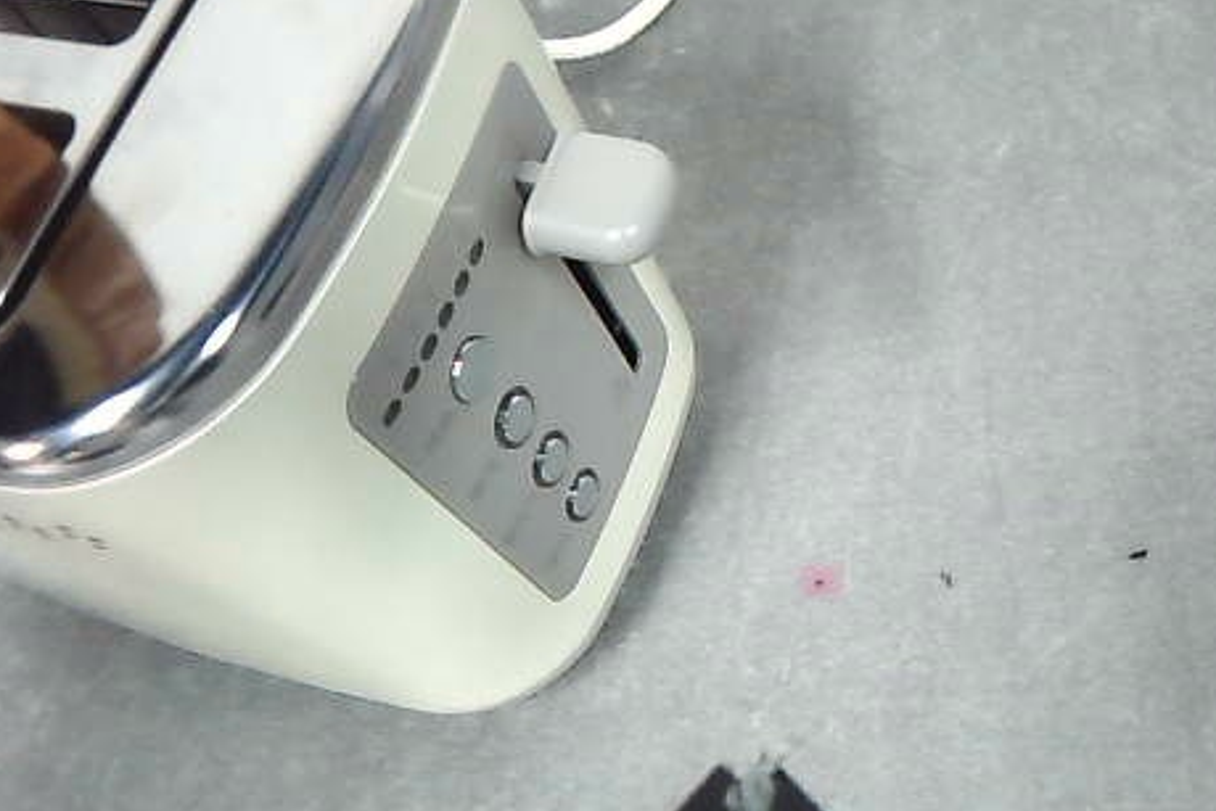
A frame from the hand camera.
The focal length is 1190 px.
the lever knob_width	2.9 centimeters.
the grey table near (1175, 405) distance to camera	34.3 centimeters.
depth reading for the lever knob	24.2 centimeters.
